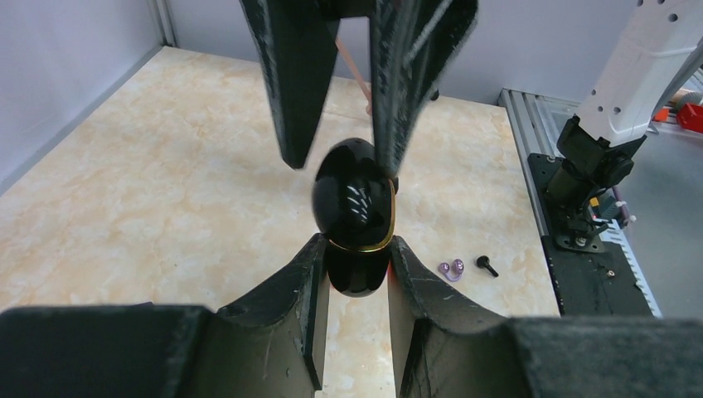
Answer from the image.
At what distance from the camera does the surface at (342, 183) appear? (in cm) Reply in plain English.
The surface at (342, 183) lies at roughly 12.2 centimetres from the camera.
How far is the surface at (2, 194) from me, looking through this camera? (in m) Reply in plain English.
Relative to the camera, the surface at (2, 194) sits at a depth of 0.444 metres.
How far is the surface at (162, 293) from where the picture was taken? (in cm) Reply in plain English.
The distance from the camera to the surface at (162, 293) is 38.6 centimetres.
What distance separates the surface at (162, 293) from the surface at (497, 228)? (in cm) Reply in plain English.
The direct distance between the surface at (162, 293) and the surface at (497, 228) works out to 43.4 centimetres.
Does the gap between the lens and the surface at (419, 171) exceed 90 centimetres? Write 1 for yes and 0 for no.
0
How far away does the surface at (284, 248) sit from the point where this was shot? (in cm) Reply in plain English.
The camera is separated from the surface at (284, 248) by 44.3 centimetres.
